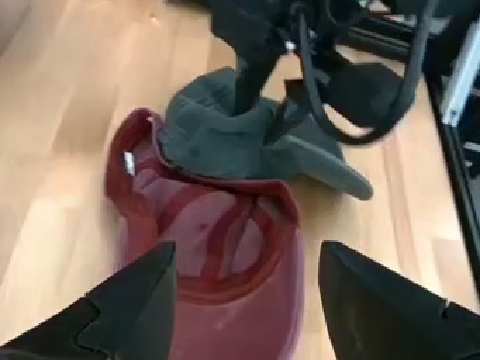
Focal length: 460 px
In the image, to move the brim near [338, 172] to the maroon hat near [218, 263], is the direction down or up? -> down
Taking the brim near [338, 172] as the fixed target, in which direction, right or left, must the maroon hat near [218, 263] travel within the frame? -> right
With a forward move of 50 cm, do the fingertips end up beyond where they'd be level with the brim near [338, 172]? (Y/N) -> Y
